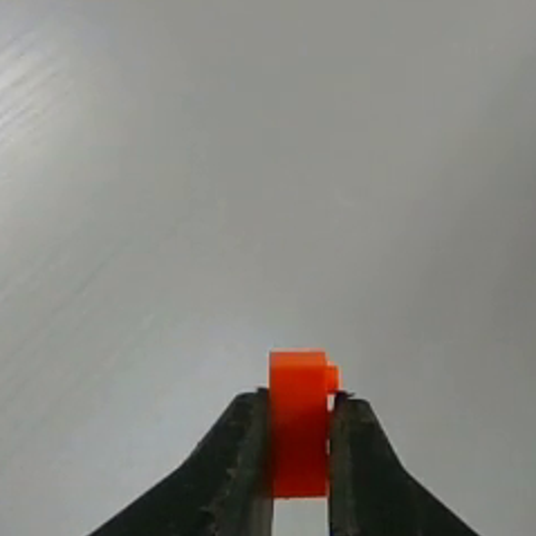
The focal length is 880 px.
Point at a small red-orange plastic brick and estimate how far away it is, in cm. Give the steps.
Position in the image: (301, 375)
Endpoints: (305, 350), (305, 496)
Apparent size = 496 - 350 = 146 px
Actual size ~ 2.4 cm
Depth = focal length * actual size / apparent size = 880 * 2.4 / 146 = 14.5 cm
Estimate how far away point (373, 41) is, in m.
0.40
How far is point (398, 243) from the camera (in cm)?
40.3
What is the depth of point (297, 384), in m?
0.14
